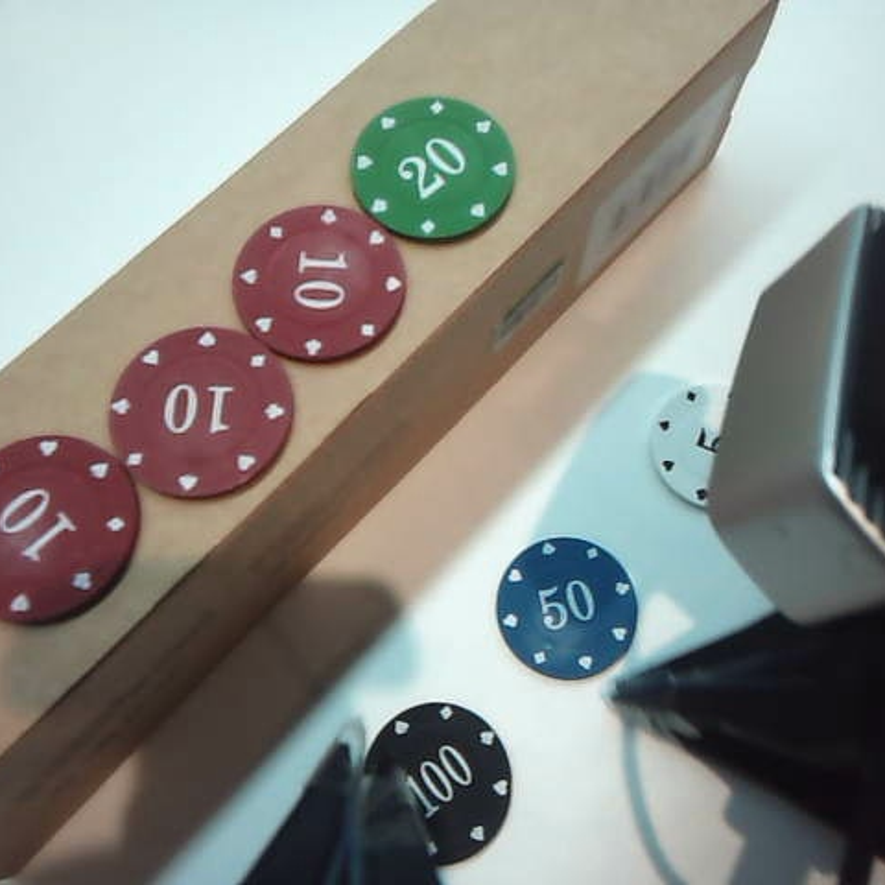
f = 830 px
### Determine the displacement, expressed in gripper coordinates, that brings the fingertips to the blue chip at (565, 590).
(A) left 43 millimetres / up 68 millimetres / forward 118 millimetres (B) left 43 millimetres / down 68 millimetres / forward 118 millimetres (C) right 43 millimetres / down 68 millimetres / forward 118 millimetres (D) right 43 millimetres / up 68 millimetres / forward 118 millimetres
C

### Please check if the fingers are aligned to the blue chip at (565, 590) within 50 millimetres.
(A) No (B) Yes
A

